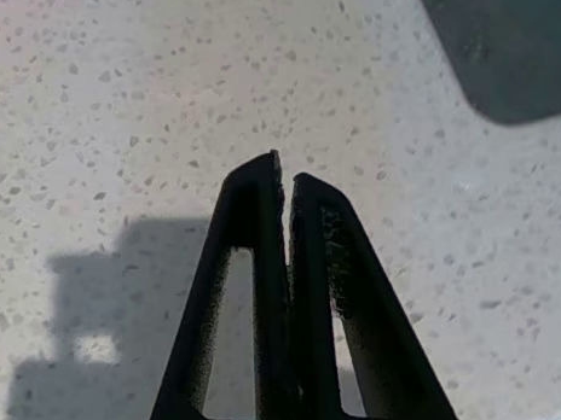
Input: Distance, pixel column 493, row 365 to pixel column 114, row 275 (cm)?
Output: Somewhere around 12.7 centimeters.
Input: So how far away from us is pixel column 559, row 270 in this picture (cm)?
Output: Roughly 27.3 centimeters from the viewpoint.
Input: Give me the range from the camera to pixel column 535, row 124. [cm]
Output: 29.4 centimeters.
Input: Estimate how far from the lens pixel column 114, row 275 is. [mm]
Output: 262 millimeters, roughly.
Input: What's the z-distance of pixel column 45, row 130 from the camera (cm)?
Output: Close to 28.0 centimeters.
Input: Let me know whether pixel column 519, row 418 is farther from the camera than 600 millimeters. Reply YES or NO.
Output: NO
